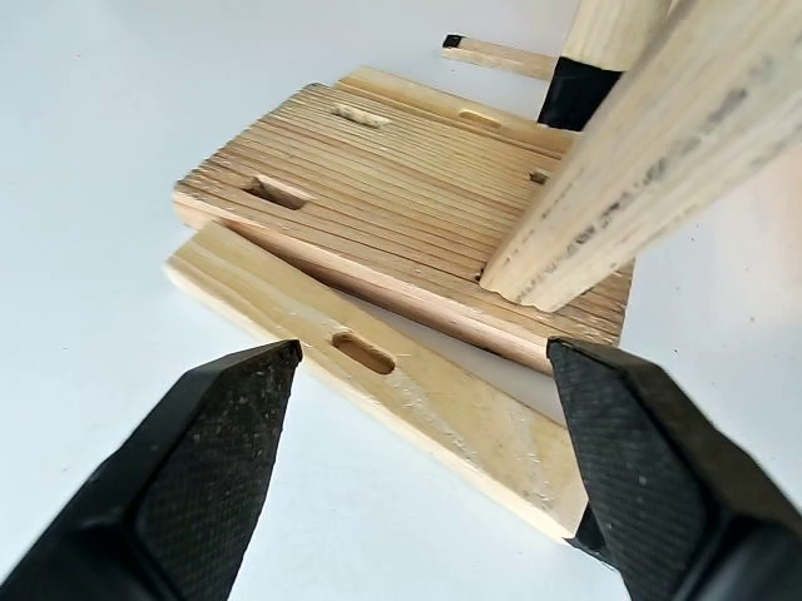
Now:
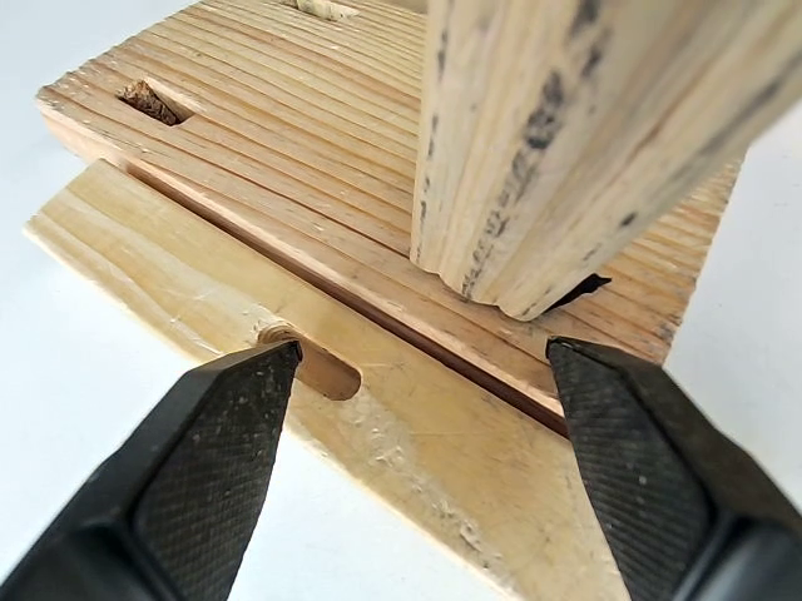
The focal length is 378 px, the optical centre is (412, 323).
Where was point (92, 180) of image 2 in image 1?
[191, 245]
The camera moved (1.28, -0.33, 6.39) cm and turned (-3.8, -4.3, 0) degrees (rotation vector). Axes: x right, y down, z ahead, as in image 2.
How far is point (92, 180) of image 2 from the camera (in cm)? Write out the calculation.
In image 1: (191, 245)
Lens distortion: small
Corrected for the turn = (191, 245) rotated by (3.8, 4.3, 0) degrees = (224, 222)
Disparity in x = 224 - 92 = 132 px
Pixels from centre = 224 - 412 = -188 px
Depth = (focal length * move right - pixels from centre * move ahead) / disparity = (378 * 1.28 - (-188) * 6.39) / 132 = (483.84 - (-1201.32)) / 132 = 1685.16 / 132 = 12.8 cm
